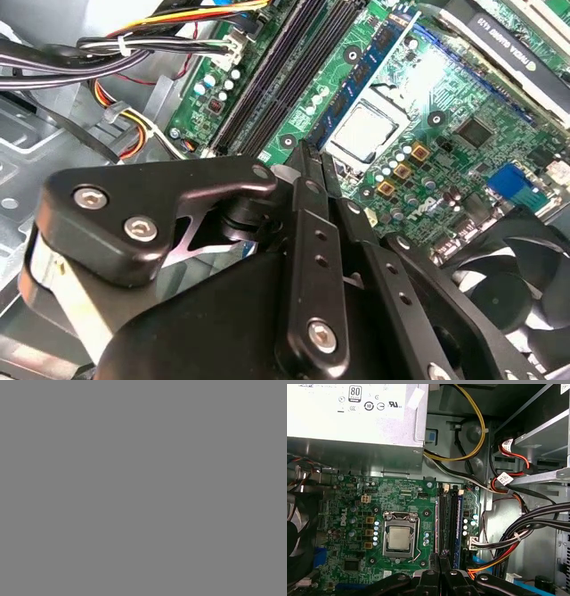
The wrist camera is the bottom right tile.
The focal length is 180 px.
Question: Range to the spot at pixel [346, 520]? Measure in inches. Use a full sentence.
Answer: From where the picture was taken, the spot at pixel [346, 520] is about 10.2 in away.

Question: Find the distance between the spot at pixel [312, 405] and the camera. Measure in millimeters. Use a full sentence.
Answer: The camera sees the spot at pixel [312, 405] at a depth of 121 mm.

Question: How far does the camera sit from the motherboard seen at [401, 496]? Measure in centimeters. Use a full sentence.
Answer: The depth of the motherboard seen at [401, 496] is 26.3 cm.

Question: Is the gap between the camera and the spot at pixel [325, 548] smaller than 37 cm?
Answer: Yes

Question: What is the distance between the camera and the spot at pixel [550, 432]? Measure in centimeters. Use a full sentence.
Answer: From the viewpoint of this photo, the spot at pixel [550, 432] is 17.1 cm away.

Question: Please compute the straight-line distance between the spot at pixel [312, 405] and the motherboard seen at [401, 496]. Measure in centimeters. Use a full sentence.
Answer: In the real scene, the spot at pixel [312, 405] and the motherboard seen at [401, 496] are separated by 16.3 cm, point to point.

